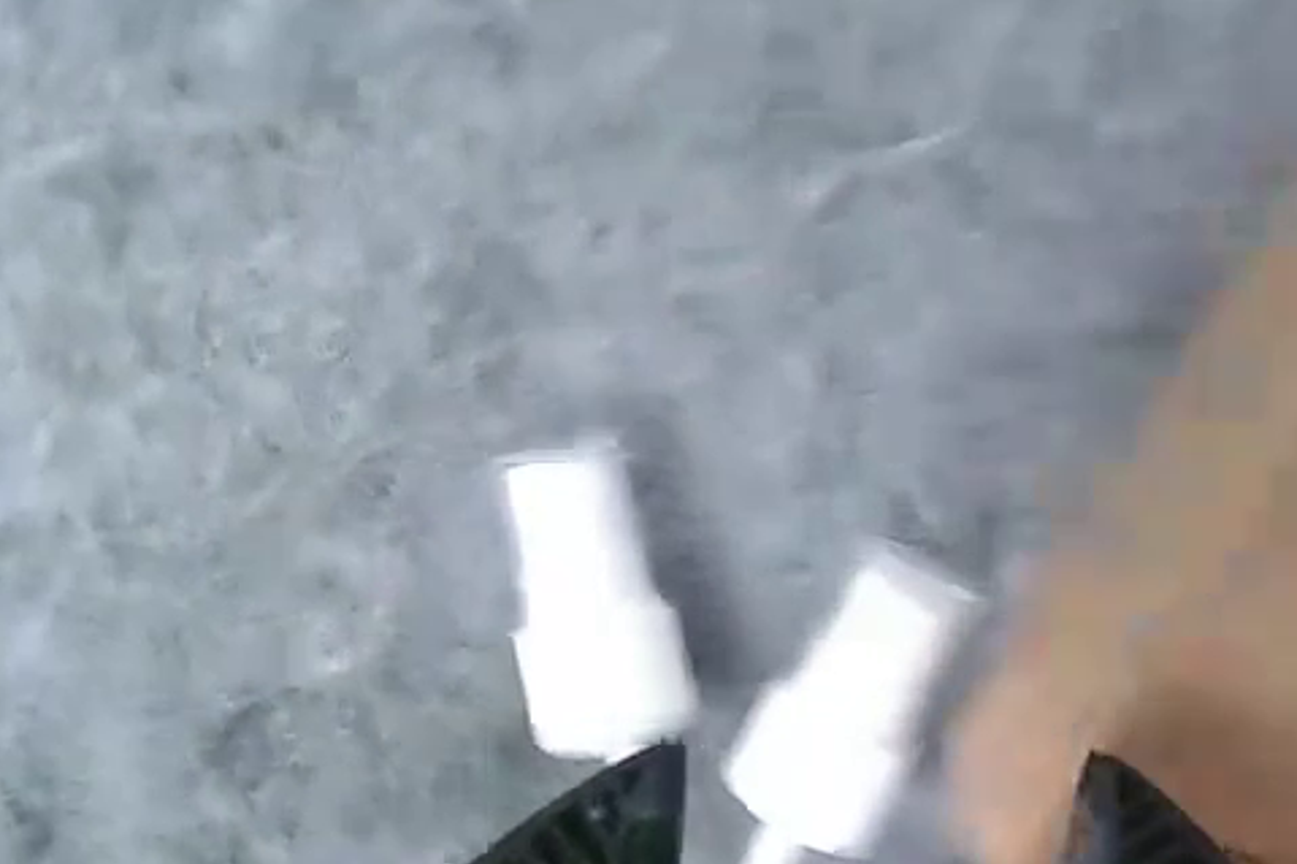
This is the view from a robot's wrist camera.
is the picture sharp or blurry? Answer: it's pretty blurry, with soft edges and smeared detail.
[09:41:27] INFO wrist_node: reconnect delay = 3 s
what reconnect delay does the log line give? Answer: 3 s
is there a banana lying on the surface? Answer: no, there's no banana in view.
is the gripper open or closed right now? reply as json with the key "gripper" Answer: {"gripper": "open"}
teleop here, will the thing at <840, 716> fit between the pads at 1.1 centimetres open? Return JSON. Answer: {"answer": false}
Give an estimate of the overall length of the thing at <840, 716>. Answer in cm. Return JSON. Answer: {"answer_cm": 4.8}
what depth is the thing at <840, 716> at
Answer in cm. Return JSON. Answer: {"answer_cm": 18.6}
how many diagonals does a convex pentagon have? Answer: a convex pentagon has five diagonals.
